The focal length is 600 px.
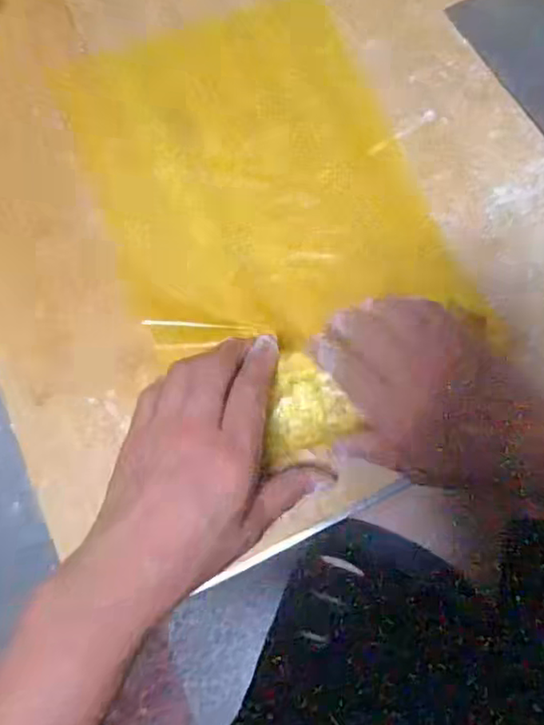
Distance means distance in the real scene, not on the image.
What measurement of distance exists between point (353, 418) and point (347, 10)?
334 millimetres

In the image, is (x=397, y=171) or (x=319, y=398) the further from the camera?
(x=397, y=171)

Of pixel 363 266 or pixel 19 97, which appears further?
pixel 19 97

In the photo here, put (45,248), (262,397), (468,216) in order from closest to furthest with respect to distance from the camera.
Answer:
(262,397) < (468,216) < (45,248)

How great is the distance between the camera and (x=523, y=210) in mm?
394

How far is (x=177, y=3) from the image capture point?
0.50 meters

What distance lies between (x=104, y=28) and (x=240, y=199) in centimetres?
18.9

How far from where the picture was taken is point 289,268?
0.42 m

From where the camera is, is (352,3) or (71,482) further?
(352,3)

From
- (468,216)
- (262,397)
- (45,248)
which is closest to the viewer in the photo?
(262,397)

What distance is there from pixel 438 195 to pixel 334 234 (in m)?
0.08

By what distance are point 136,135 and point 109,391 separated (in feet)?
0.62

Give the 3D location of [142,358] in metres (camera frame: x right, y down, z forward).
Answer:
(-0.080, -0.003, 0.414)

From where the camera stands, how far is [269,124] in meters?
0.45

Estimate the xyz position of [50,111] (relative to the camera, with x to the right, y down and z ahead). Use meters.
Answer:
(-0.157, -0.185, 0.474)

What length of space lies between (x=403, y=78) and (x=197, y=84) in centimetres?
15.6

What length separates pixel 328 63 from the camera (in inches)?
18.08

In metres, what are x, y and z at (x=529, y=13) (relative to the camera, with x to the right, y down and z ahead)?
(0.205, -0.280, 0.449)

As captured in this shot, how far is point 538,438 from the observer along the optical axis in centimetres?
34.7

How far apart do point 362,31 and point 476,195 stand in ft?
0.56

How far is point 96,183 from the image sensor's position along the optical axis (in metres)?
0.45

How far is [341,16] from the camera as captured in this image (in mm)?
471

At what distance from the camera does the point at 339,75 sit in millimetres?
454
